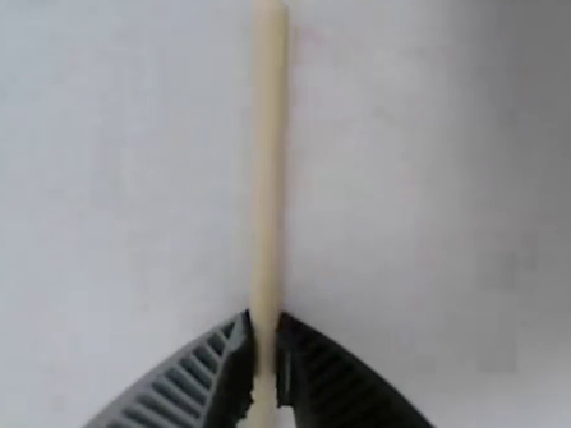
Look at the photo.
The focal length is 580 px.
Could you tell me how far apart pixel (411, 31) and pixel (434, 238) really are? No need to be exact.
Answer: Straight line: 5 cm.
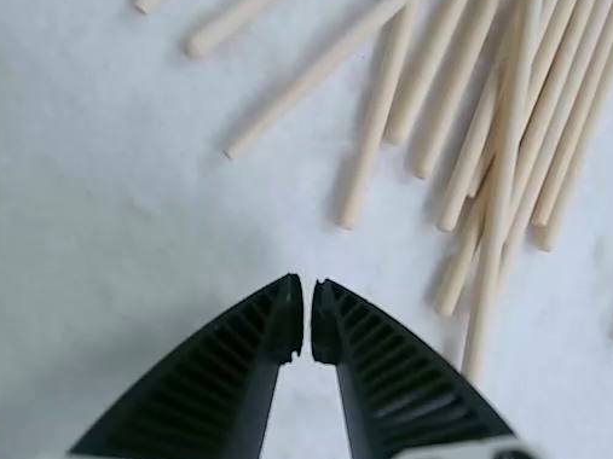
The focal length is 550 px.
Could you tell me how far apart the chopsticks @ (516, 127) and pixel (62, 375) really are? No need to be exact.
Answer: Straight line: 14 cm.
